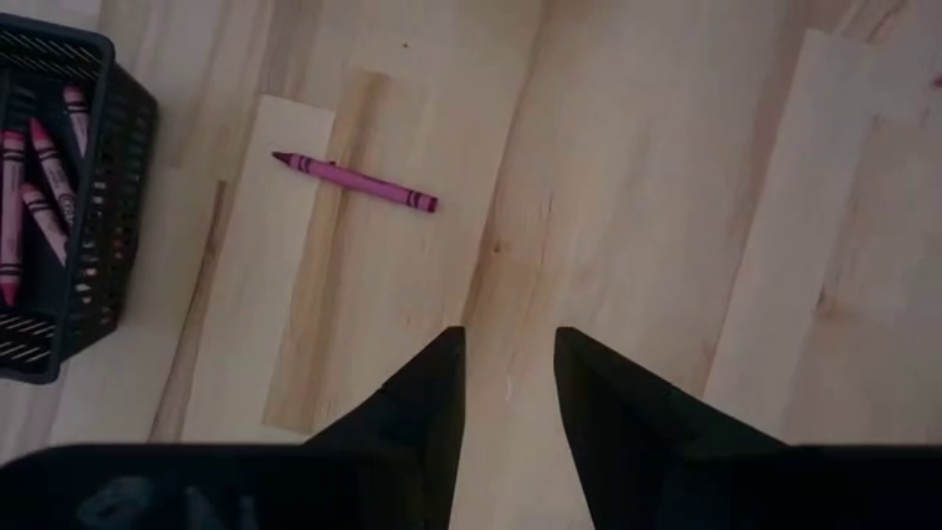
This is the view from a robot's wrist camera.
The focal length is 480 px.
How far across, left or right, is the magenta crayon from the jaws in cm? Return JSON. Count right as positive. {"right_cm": -7.5}
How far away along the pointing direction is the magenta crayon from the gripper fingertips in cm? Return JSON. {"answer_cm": 15.7}
